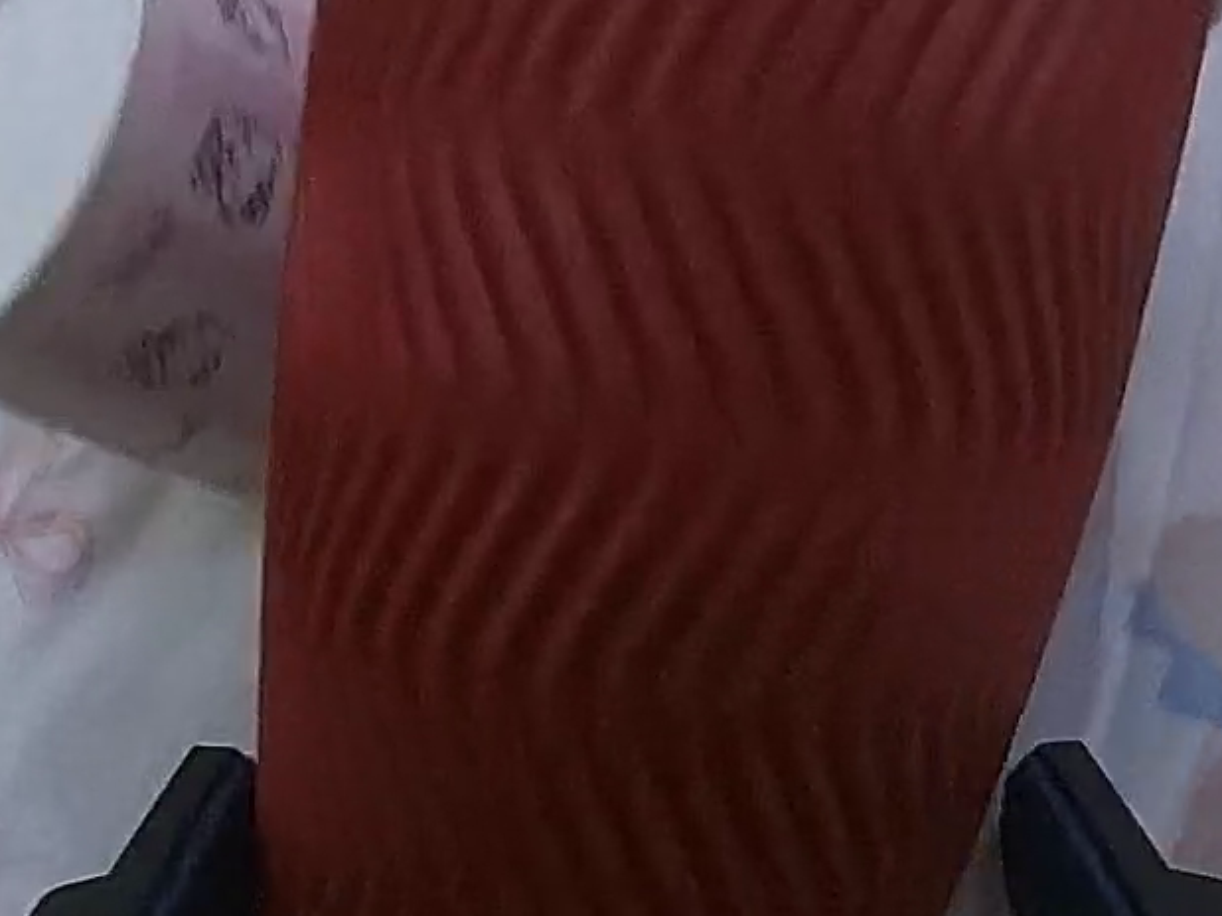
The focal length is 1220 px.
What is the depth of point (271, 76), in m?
0.116
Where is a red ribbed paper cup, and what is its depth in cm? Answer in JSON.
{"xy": [747, 111], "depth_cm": 7.4}
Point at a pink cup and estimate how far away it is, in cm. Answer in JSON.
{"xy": [68, 164], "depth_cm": 10.2}
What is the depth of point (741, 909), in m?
0.084
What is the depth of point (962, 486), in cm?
8.2
